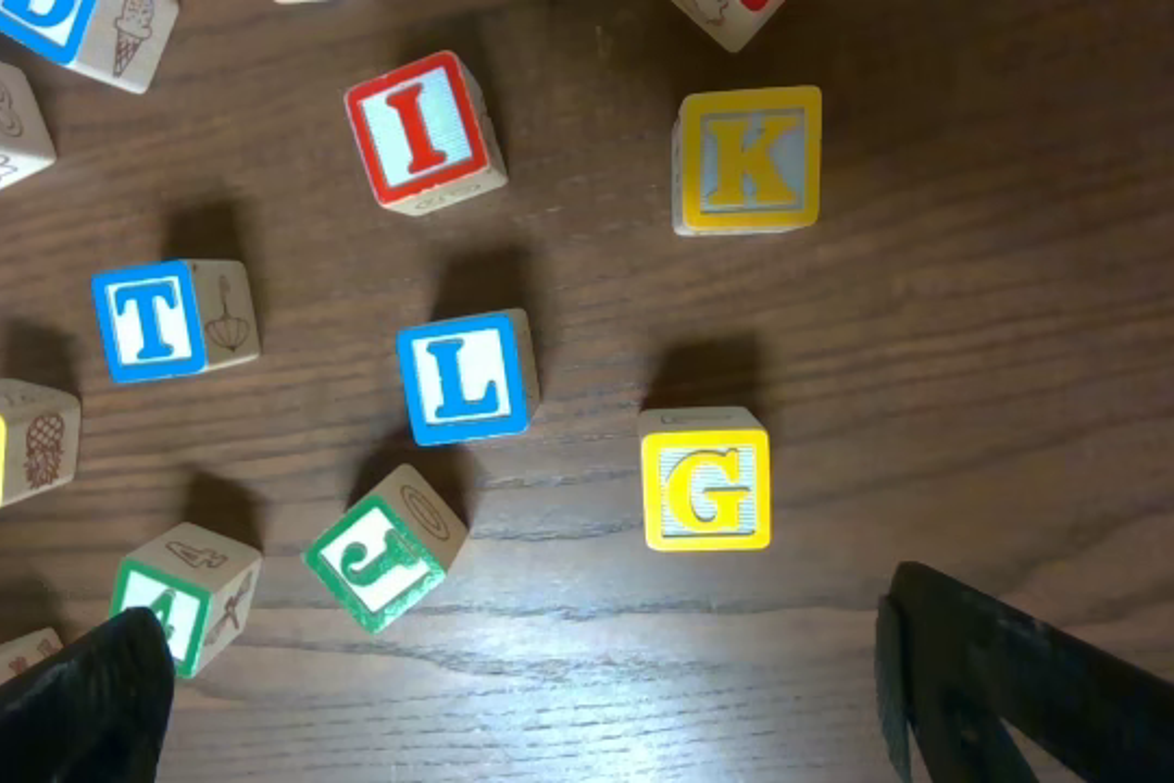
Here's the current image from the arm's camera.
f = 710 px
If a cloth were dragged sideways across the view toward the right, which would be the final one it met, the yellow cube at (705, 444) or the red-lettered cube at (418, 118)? the yellow cube
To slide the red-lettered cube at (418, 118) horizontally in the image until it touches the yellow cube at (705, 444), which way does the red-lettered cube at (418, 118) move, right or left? right
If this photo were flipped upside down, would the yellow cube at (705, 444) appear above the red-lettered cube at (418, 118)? yes
